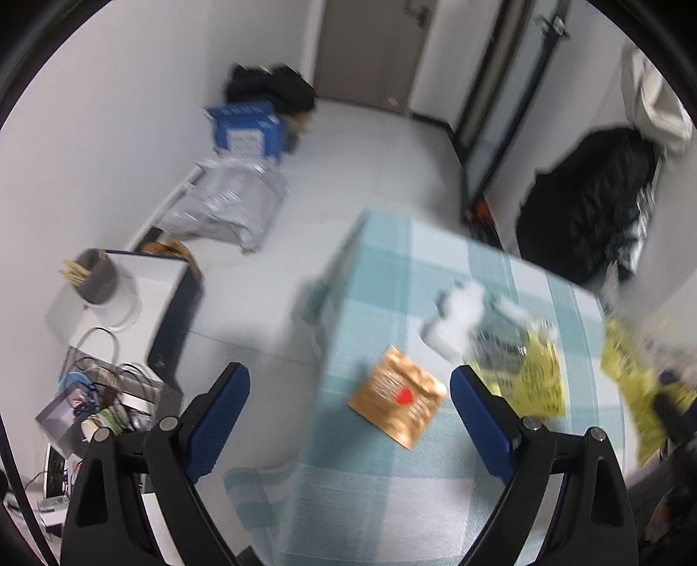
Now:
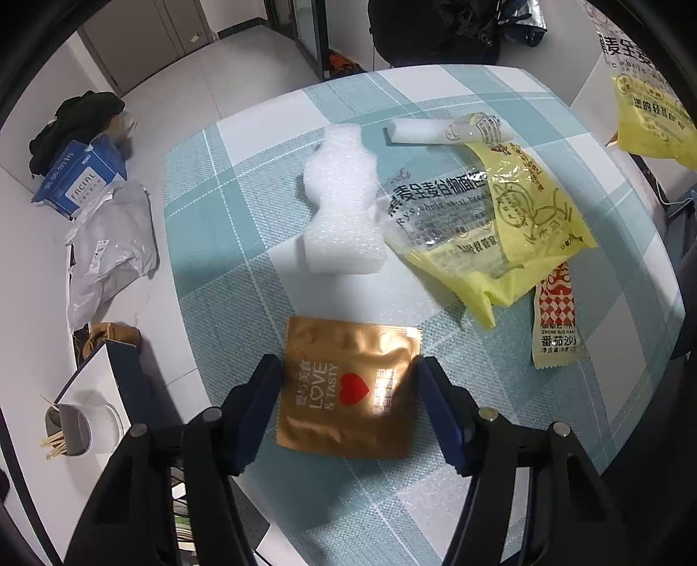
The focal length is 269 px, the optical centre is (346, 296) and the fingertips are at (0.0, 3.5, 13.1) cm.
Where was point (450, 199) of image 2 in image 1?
[503, 352]
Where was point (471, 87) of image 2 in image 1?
[553, 296]
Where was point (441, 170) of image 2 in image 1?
[507, 335]
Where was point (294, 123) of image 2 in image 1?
[452, 258]
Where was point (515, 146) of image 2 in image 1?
[553, 345]
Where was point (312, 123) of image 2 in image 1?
[460, 266]
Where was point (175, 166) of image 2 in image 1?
[377, 224]
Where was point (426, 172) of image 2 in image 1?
[500, 332]
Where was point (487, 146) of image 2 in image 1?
[537, 337]
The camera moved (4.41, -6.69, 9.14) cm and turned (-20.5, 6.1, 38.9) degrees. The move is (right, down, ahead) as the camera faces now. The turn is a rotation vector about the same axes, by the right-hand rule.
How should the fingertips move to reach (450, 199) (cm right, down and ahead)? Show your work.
Match in image 1: (503, 352)
Lens distortion: noticeable, but triangulation still works here
Corrected for the turn = (503, 352) rotated by (20.5, -6.1, -38.9) degrees = (444, 159)
Shift in y = 159 - 199 = -40 px
Pixels from centre = 159 - 296 = -137 px
Depth = (focal length * move down - pixels from centre * move ahead) / shift = (269 * (-6.69) - (-137) * 9.14) / (-40) = (-1799.61 - (-1252.18)) / (-40) = -547.43 / (-40) = 13.7 cm
Right of the camera: about 5.9 cm
Down from the camera: about -5.6 cm
Offset = (right, down, depth) - fingertips = (5.9, -5.6, 13.7) - (0.0, 3.5, 13.1) = (5.9, -9.1, 0.6) cm
Between the fingers? no
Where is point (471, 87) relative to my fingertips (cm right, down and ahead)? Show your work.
Match in image 1: (553, 296)
Lens distortion: too large to triangulate
Depth by eye: about 17.2 cm
Right of the camera: about 11.6 cm
Down from the camera: about -19.5 cm
Offset = (right, down, depth) - fingertips = (11.6, -19.5, 17.2) - (0.0, 3.5, 13.1) = (11.6, -23.0, 4.1) cm
Between the fingers? no
